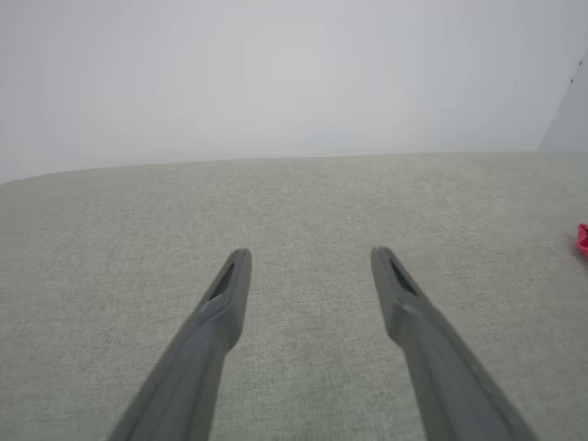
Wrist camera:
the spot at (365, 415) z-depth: 6.2 inches
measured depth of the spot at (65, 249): 10.5 inches
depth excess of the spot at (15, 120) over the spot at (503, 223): 8.0 inches
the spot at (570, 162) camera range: 15.7 inches
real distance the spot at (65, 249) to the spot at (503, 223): 15.5 inches
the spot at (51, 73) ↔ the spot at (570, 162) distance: 30.2 inches
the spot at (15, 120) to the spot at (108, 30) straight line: 8.2 inches
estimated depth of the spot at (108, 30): 16.9 inches
